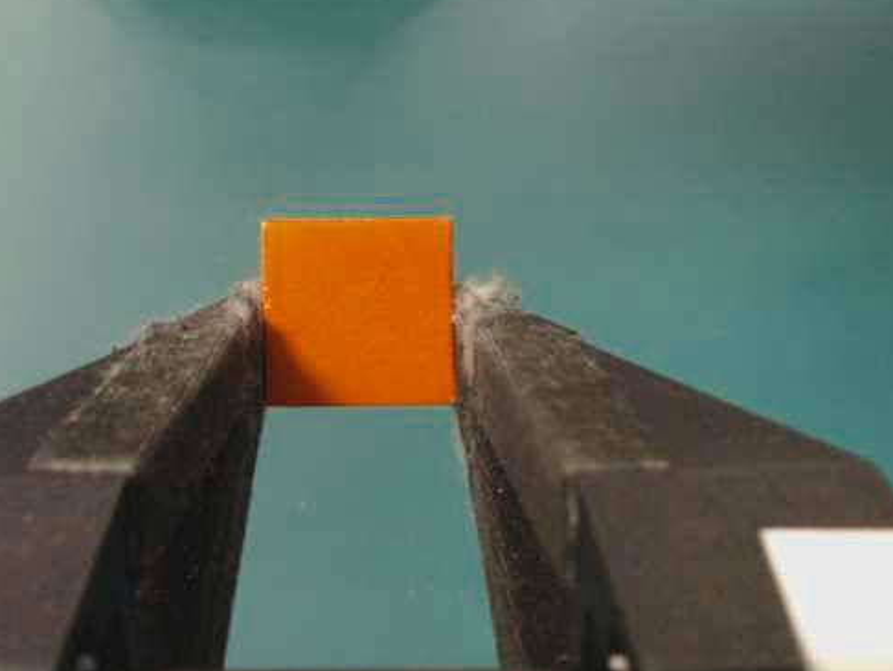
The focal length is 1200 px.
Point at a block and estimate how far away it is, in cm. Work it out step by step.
Pixel: (357, 287)
Endpoints: (359, 219), (359, 405)
Size in the image = 405 − 219 = 186 px
True size ≈ 2.3 cm
Distance from the camera = focal length × true size ÷ size in the image = 1200 × 2.3 ÷ 186 = 14.8 cm
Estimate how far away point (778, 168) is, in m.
0.33
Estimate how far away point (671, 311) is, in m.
0.31
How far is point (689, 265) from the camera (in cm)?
31.9
